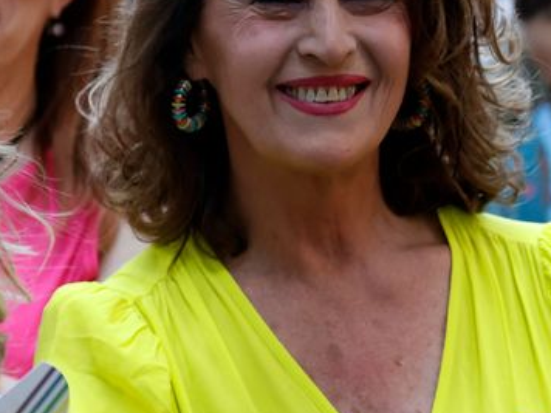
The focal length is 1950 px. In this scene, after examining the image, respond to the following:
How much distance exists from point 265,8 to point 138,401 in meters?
0.63

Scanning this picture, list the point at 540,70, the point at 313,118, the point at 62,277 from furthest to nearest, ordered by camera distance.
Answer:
the point at 540,70 > the point at 62,277 > the point at 313,118

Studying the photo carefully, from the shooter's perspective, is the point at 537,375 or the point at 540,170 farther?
the point at 540,170

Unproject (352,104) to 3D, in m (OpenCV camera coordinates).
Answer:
(0.11, -0.15, 2.98)

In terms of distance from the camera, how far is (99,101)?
10.8ft

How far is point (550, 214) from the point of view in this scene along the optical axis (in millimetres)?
6074

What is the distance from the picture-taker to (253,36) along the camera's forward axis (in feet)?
9.70

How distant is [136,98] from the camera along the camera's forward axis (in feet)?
10.3

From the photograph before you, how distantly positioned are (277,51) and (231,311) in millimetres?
399

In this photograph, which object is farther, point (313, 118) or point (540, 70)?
point (540, 70)

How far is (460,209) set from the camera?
3.23 meters

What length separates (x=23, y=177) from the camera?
155 inches

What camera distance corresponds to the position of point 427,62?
10.2 feet

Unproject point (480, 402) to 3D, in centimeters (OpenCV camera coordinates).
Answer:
(30, 29, 294)

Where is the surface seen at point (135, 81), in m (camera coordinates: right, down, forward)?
(-0.22, -0.20, 3.13)

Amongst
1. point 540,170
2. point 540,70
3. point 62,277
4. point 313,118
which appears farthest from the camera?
point 540,170

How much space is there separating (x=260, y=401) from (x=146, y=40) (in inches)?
24.2

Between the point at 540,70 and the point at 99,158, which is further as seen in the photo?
the point at 540,70

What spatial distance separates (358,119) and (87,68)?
123 centimetres

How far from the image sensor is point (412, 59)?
310 centimetres

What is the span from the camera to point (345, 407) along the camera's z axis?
9.57 feet

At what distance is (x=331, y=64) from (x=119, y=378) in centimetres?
56

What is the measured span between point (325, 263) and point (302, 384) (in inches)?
10.3
